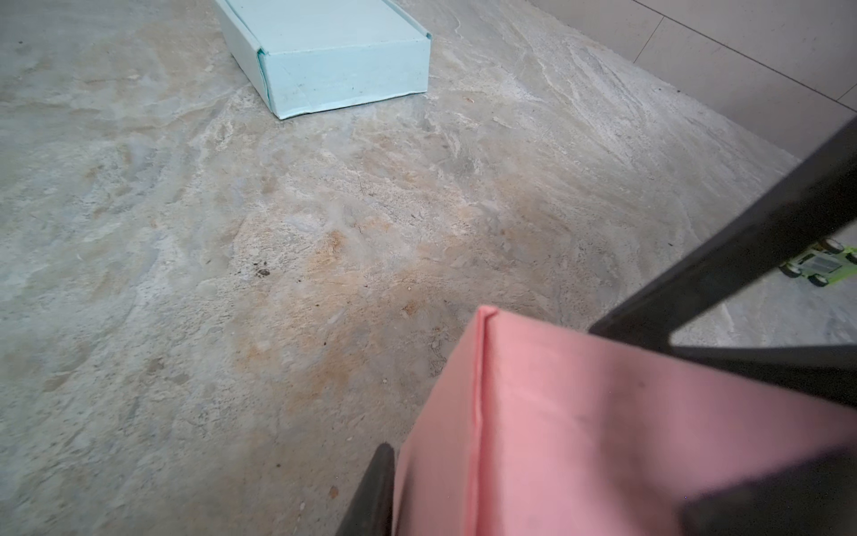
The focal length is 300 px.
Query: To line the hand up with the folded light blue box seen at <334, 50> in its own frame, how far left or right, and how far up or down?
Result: Left 6 cm and up 14 cm.
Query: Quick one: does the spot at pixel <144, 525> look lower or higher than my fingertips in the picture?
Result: Lower.
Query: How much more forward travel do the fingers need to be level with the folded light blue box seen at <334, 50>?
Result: About 22 cm.
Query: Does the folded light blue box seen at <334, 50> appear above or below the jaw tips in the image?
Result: Above.
